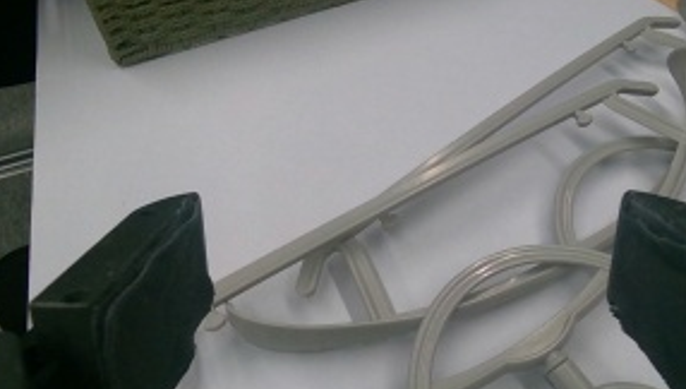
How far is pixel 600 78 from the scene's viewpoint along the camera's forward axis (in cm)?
36.7

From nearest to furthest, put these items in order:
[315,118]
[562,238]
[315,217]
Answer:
[562,238]
[315,217]
[315,118]

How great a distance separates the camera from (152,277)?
0.075 meters

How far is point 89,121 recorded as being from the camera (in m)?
0.378

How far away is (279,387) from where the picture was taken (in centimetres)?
23.5

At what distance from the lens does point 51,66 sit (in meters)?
0.429

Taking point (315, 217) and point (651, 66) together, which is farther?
point (651, 66)

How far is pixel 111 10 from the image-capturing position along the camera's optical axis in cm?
38.6

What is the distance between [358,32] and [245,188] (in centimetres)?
18.4

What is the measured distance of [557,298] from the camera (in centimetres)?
25.2

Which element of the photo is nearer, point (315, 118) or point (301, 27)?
point (315, 118)

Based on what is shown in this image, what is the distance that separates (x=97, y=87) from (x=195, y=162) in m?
0.129

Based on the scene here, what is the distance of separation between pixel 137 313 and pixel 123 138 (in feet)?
1.052

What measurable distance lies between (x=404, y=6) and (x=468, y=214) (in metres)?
0.240

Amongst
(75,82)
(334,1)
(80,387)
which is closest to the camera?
(80,387)

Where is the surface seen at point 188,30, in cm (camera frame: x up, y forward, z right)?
(13.1, 41.8, -12.3)

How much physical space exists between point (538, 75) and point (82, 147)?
1.062 ft

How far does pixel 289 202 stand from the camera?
0.309 m

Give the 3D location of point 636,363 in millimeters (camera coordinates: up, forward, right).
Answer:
(-75, 227, 131)

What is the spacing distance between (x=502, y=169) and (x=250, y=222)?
0.502 ft

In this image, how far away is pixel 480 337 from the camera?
242mm

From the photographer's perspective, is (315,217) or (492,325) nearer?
(492,325)

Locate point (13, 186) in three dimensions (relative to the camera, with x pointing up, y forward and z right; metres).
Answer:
(0.021, 1.297, -0.805)
